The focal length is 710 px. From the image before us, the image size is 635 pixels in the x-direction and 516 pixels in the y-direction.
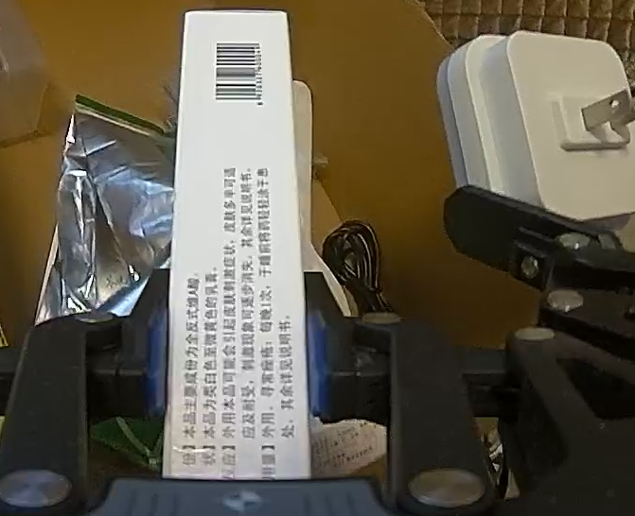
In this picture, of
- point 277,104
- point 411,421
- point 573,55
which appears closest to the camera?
point 411,421

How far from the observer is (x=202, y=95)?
0.498 ft

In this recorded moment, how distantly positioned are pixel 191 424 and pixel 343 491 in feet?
0.195

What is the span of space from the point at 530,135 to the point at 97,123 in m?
0.193

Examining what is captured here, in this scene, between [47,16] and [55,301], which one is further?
[47,16]

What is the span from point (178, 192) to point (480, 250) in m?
0.084

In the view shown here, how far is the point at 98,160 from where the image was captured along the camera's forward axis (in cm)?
27.5

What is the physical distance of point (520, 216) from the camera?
170mm

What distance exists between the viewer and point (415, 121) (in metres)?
0.326

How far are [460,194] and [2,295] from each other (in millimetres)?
213

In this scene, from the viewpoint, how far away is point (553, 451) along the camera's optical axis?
0.077 meters

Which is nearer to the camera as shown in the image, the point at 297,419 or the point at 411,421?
the point at 411,421

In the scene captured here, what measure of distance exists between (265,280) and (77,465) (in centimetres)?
6.9

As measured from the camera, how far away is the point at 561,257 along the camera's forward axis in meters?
0.149

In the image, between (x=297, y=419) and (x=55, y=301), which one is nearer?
(x=297, y=419)

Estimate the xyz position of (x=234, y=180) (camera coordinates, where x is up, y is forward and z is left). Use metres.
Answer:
(0.016, 0.143, 0.017)

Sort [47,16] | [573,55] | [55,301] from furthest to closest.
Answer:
[47,16] → [55,301] → [573,55]

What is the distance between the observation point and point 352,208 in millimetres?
383

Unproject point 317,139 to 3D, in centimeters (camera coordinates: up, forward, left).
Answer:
(6.6, 39.1, 0.0)

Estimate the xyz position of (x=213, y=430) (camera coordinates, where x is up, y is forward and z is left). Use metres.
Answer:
(-0.031, 0.121, 0.018)

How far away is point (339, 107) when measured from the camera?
1.209 feet

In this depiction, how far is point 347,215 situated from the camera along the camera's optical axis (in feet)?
1.276

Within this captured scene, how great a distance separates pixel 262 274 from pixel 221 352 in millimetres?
17
